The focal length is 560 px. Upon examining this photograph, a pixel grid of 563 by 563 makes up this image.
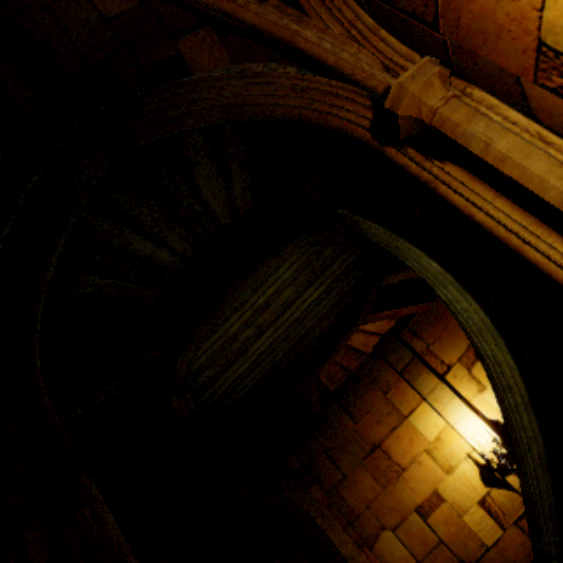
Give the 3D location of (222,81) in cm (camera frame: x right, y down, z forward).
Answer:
(-39, -140, 392)

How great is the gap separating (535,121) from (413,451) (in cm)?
899

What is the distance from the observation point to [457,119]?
2.90 meters

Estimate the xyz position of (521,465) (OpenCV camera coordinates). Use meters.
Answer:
(3.24, 2.46, 7.33)

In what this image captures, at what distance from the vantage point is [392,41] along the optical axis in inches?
131

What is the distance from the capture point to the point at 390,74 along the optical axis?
3383mm

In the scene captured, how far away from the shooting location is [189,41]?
3.86 meters

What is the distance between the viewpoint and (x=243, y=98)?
3.93m

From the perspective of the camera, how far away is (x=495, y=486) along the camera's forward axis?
9.93 m

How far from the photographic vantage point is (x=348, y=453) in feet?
36.1

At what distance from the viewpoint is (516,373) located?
23.6 feet

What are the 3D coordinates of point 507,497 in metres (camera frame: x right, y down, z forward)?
(4.06, 3.84, 9.79)

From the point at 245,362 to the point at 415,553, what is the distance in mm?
5075

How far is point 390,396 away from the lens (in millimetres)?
11227

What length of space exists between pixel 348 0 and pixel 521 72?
4.29 feet
